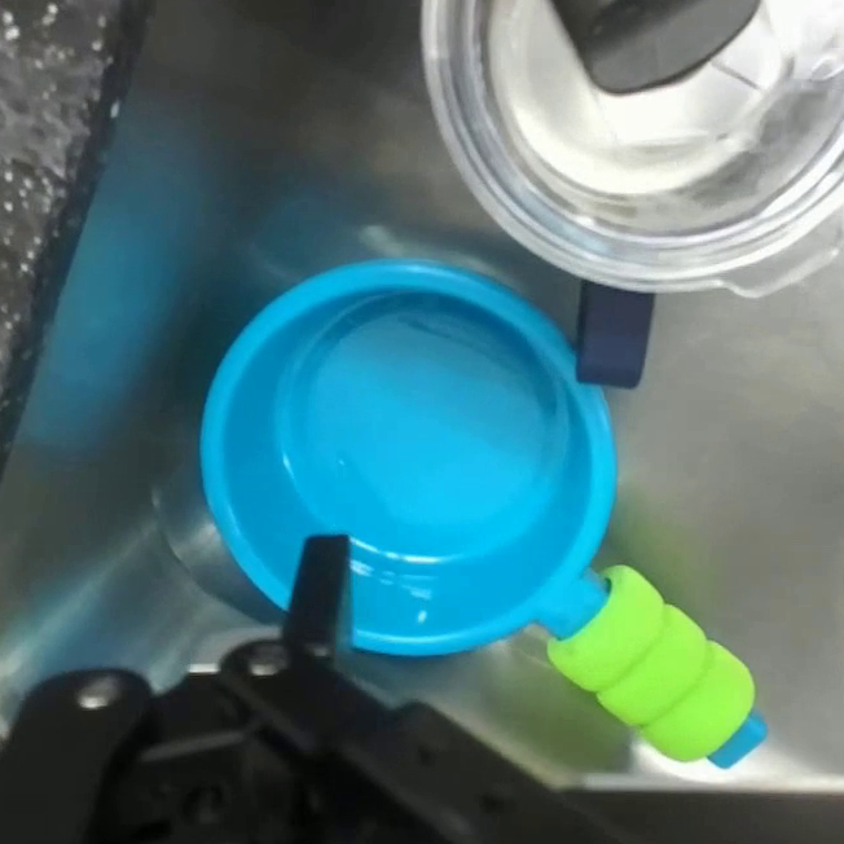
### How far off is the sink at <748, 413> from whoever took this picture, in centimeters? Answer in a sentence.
The camera sees the sink at <748, 413> at a depth of 30cm.

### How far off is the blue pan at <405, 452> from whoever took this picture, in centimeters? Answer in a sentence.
The camera sees the blue pan at <405, 452> at a depth of 31cm.

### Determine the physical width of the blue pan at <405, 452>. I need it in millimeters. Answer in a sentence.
The physical width of the blue pan at <405, 452> comes out to 120mm.

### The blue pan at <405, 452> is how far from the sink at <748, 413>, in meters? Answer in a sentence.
The blue pan at <405, 452> lies at a distance from the sink at <748, 413> of about 0.11m.

